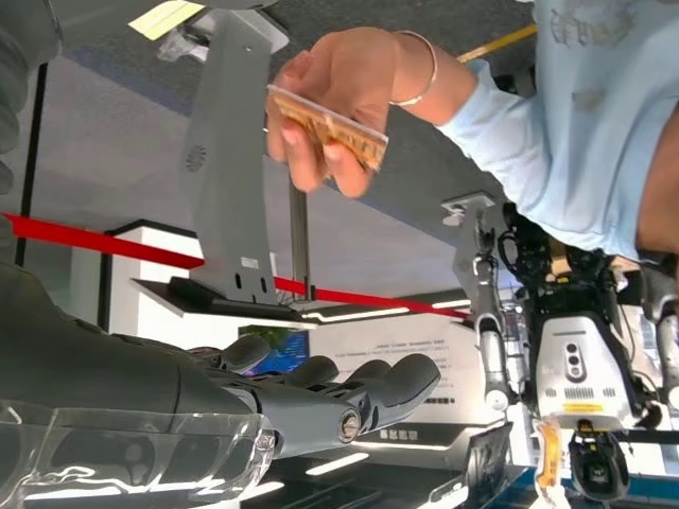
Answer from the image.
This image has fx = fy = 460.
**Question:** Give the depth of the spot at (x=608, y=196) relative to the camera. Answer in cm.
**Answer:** about 58.5 centimeters

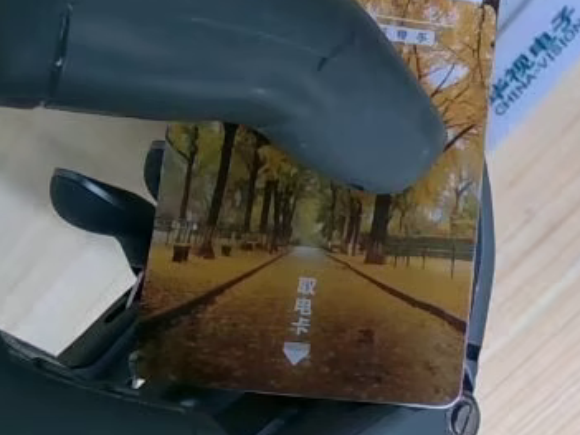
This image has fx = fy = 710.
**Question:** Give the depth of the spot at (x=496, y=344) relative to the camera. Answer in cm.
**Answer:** about 19.5 centimeters

